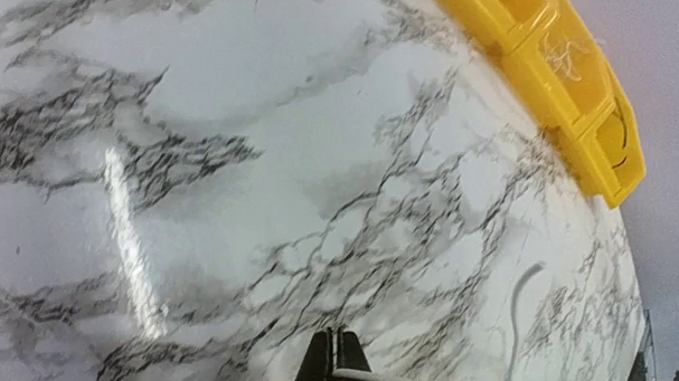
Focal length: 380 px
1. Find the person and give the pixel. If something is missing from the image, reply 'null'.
null
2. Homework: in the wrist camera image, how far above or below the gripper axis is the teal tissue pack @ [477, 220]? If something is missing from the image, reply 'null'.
null
